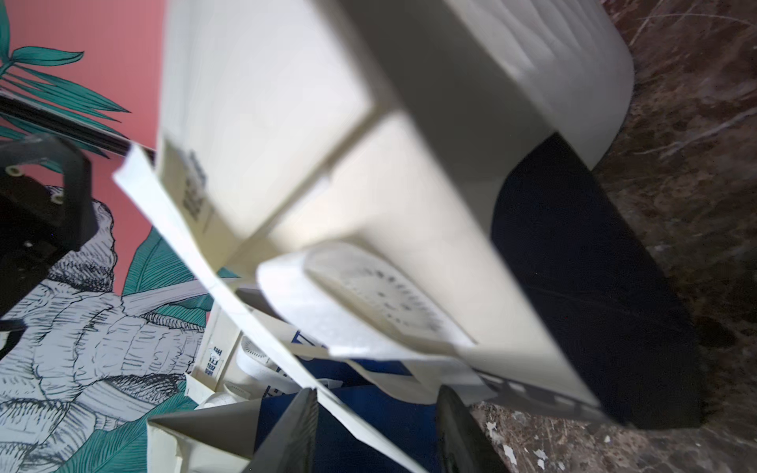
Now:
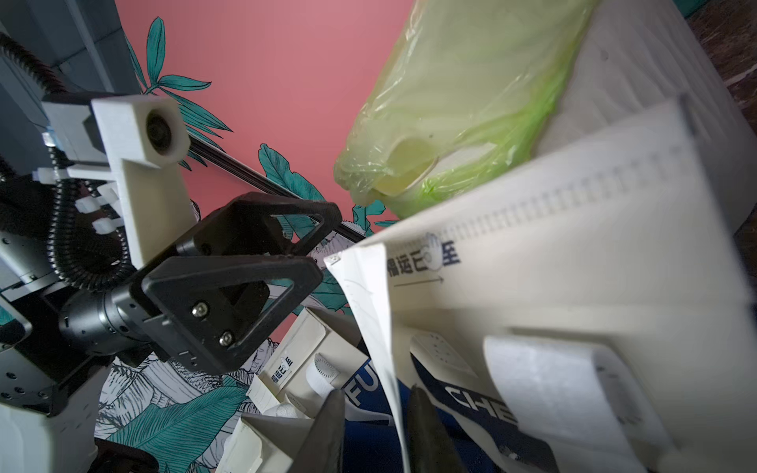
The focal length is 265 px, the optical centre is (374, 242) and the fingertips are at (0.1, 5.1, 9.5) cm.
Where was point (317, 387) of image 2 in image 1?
[250, 370]
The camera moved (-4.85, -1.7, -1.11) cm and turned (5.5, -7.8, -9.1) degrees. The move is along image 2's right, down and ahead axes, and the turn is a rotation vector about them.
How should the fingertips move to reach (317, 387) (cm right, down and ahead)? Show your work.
Same point in image 1: (250, 370)
Lens distortion: small
Without the rotation = (250, 370) rotated by (-5.5, 7.8, 9.1) degrees = (267, 376)
Shift in x = 267 - 317 = -50 px
Pixels from centre = 267 - 374 = -107 px
Depth = (focal length · move right - pixels from centre · move ahead) / shift = (265 · (-4.85) - (-107) · (-1.11)) / (-50) = (-1285.25 - 118.77) / (-50) = -1404.02 / (-50) = 28.1 cm
Right of the camera ≈ -6.1 cm
Down from the camera ≈ 14.2 cm
Offset = (right, down, depth) - fingertips = (-6.1, 14.2, 28.1) - (0.1, 5.1, 9.5) = (-6.2, 9.1, 18.6) cm
Would closing now pinch that exact spot? no
